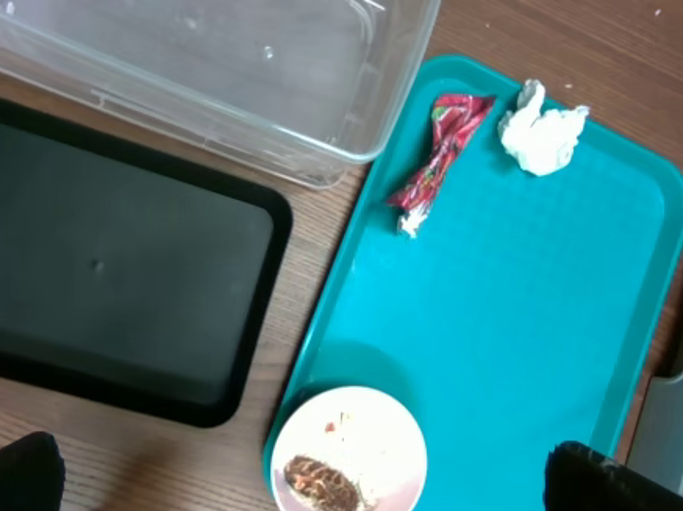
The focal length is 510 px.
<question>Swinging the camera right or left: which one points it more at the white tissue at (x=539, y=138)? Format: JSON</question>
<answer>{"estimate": "right"}</answer>
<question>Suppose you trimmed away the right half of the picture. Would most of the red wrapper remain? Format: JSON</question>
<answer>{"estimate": "no"}</answer>
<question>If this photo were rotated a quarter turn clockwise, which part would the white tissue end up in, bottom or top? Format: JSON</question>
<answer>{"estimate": "bottom"}</answer>
